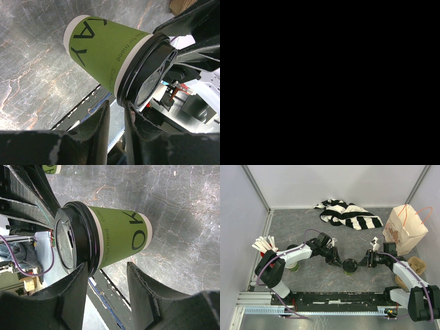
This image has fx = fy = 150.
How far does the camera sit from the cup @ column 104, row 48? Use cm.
15 centimetres.
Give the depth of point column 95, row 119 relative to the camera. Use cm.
9 centimetres.
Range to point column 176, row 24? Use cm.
19 centimetres.
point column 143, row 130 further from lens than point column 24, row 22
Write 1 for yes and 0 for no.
0
